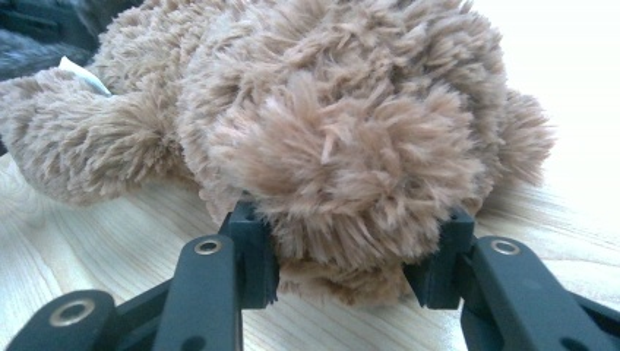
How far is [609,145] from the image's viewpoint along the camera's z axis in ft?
0.486

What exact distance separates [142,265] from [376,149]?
0.192m

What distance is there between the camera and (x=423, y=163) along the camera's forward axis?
6.7 cm

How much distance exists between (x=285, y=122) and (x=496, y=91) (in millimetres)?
53

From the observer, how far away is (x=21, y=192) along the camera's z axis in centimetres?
36.8

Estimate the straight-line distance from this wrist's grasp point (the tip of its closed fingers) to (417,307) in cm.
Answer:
5.8

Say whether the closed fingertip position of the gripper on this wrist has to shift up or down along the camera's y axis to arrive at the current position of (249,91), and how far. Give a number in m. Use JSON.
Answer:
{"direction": "up", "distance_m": 0.028}

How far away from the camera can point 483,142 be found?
0.260ft

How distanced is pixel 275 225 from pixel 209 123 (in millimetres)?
31

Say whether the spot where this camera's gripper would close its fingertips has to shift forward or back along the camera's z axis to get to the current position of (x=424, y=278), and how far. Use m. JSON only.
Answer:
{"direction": "back", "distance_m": 0.035}

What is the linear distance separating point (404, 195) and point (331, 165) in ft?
0.055

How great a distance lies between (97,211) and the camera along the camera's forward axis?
27.2 cm

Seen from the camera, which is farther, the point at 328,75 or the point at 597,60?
the point at 597,60

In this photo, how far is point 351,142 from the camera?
67 mm

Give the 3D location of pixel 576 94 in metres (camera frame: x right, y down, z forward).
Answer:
(0.152, -0.047, 0.178)

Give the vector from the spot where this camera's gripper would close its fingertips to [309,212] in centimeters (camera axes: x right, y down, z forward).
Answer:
(-0.9, 0.0, -4.3)

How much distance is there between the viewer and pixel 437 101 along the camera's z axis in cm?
7.1

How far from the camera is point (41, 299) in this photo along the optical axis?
21.4 centimetres

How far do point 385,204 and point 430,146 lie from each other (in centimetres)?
1.6

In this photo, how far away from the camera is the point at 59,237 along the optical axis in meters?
0.264

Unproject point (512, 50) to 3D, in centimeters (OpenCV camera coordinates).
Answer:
(15.0, -9.3, 23.2)

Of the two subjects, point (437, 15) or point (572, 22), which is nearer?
point (437, 15)

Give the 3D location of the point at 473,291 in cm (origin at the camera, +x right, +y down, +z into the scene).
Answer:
(3.6, 2.5, 6.9)

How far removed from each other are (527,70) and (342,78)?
201 millimetres
